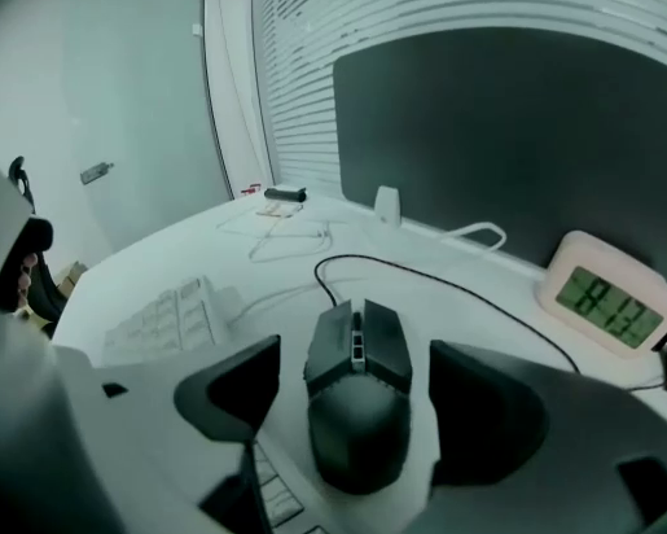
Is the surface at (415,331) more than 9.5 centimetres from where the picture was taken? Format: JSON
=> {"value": true}
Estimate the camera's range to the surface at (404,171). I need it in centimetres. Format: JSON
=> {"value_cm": 22.5}
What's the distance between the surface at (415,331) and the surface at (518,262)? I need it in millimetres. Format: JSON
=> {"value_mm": 160}
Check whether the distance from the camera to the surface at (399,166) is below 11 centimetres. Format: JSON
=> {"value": false}
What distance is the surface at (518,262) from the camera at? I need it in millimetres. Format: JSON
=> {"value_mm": 171}
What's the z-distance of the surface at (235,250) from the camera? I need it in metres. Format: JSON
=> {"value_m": 0.277}
